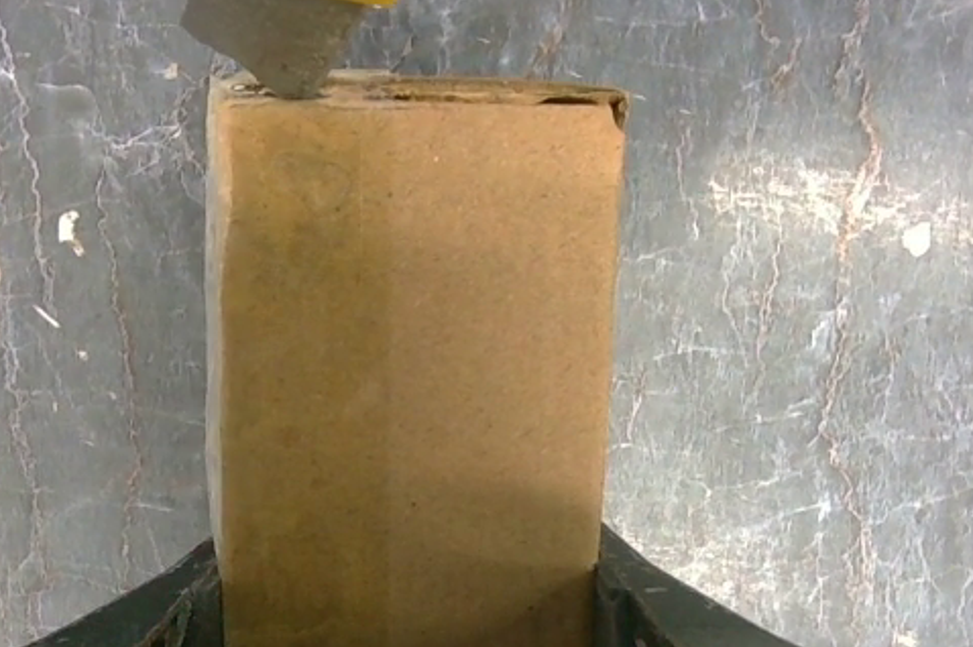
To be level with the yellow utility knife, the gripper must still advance 0.6 cm.
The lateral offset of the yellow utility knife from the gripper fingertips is 1.3 cm to the left.
